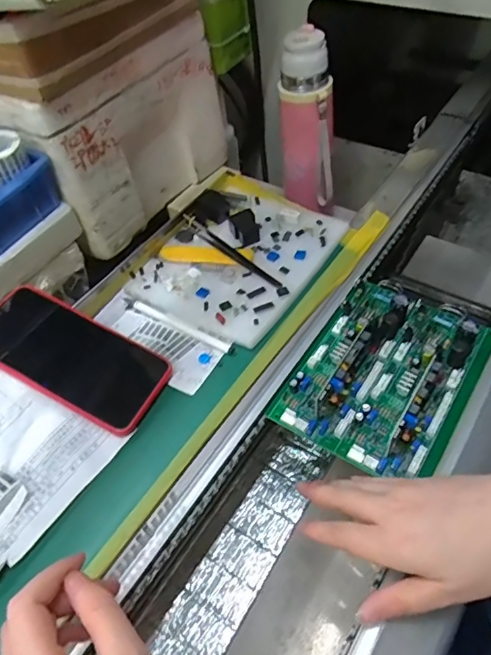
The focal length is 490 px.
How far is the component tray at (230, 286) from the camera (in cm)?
50.4
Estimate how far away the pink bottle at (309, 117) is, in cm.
60.9
